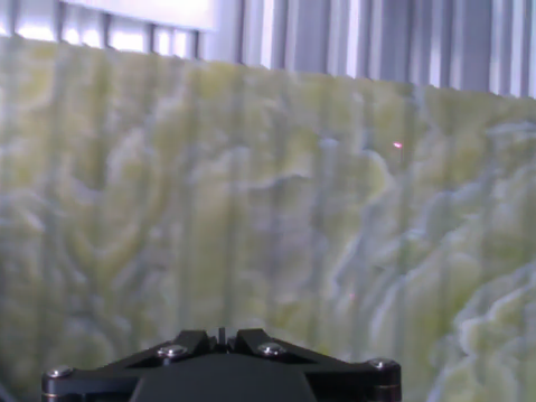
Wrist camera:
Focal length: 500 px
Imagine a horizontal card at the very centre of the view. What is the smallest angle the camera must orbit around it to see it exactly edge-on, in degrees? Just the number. 84
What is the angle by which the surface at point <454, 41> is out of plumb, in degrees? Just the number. 90
